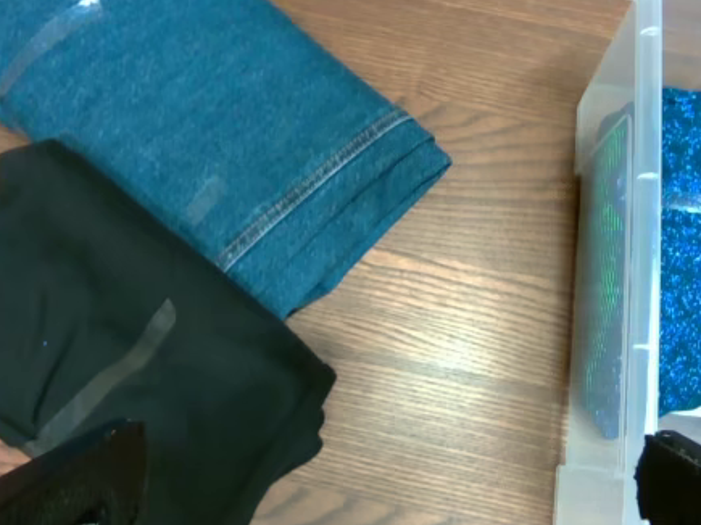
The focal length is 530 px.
[request] What depth would a depth sensor at the camera report for the folded black cloth @ [89, 343]?
[A] 7.3 inches [B] 12.3 inches
[reply] B
[request] Where along the depth axis is point [524, 107], counting from the camera?
[A] 7.2 inches [B] 15.3 inches
[reply] B
[request] How far away does point [45, 261] sit from the point where this was shot?
[A] 20.5 inches [B] 12.4 inches
[reply] B
